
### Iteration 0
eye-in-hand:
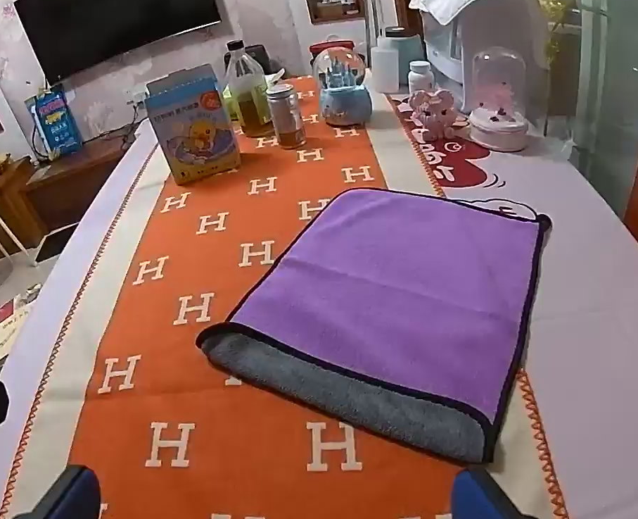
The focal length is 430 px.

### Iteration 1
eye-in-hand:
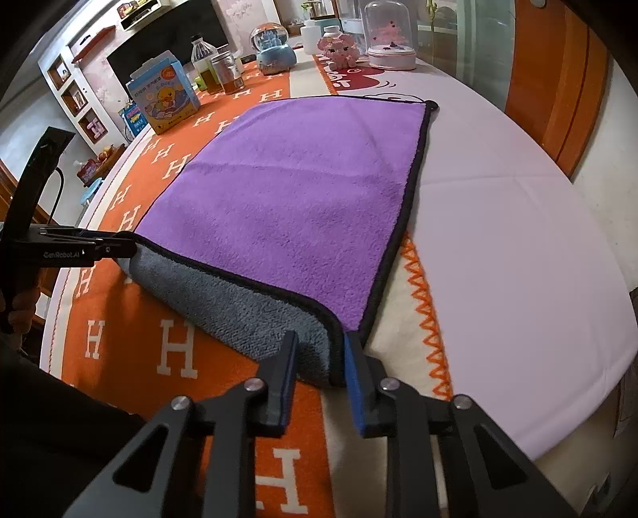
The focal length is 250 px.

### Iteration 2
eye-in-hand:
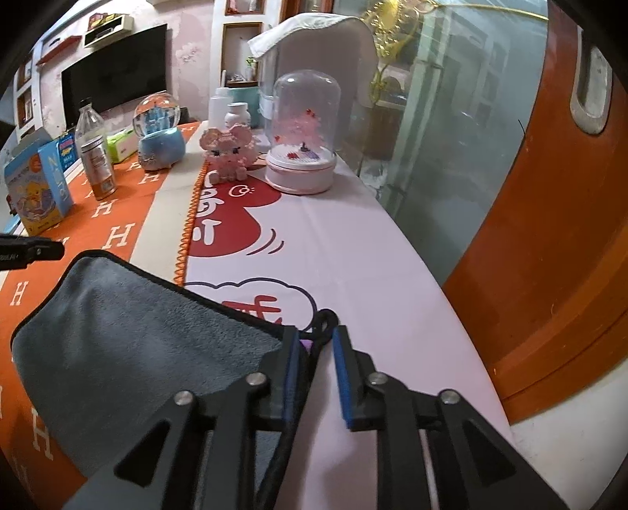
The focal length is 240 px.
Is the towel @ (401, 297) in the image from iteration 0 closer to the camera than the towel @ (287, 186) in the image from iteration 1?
No
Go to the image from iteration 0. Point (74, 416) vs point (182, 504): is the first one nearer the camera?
No
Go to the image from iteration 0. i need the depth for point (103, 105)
2.31 m
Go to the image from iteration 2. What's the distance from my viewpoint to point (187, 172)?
0.36 m
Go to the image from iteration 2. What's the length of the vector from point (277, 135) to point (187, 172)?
0.19 m
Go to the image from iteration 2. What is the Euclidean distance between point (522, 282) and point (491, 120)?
0.28 m
